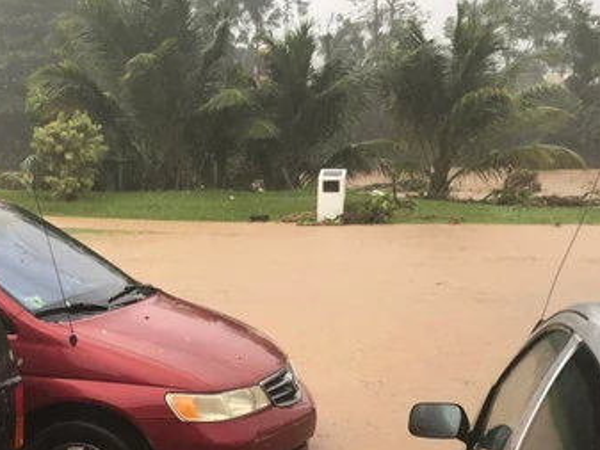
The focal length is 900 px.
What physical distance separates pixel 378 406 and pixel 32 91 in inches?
866

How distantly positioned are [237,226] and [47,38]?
3436cm

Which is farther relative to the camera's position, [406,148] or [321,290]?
[406,148]

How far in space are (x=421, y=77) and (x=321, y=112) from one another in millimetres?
2969

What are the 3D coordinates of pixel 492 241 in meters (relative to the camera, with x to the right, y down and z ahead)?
(3.39, 0.29, 16.48)

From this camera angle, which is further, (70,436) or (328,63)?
(328,63)

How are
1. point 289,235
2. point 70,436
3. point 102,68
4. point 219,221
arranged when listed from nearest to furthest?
point 70,436 → point 289,235 → point 219,221 → point 102,68

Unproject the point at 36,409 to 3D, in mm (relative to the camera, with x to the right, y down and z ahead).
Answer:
(-1282, 903, 4290)

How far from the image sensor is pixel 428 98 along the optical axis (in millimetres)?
25471

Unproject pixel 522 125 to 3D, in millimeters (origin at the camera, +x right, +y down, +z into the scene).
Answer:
(6338, -2860, 26692)

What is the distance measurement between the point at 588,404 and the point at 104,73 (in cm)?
2540

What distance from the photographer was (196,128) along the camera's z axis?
26.0 m

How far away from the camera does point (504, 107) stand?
24.5 meters

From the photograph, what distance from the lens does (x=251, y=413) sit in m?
4.39

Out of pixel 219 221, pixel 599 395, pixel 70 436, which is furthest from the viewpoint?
pixel 219 221

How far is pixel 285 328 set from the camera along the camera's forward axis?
9219mm

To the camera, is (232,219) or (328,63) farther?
(328,63)

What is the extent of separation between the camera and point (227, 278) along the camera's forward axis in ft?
40.7

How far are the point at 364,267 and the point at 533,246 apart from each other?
379 centimetres

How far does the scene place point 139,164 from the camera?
88.5 feet

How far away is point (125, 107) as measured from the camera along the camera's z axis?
25.8 meters

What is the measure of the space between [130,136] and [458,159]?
31.5 feet

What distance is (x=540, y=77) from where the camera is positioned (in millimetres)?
64801
